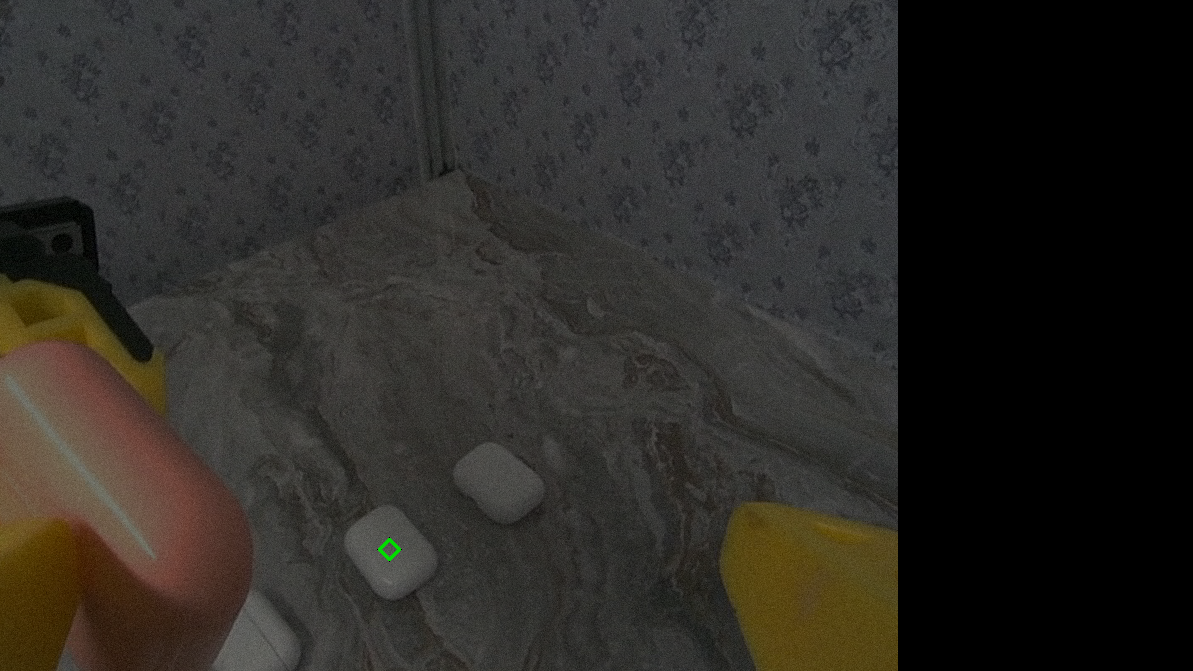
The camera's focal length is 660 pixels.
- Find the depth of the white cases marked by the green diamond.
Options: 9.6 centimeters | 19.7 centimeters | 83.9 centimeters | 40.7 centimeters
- 40.7 centimeters
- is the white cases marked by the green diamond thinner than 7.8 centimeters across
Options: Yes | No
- Yes
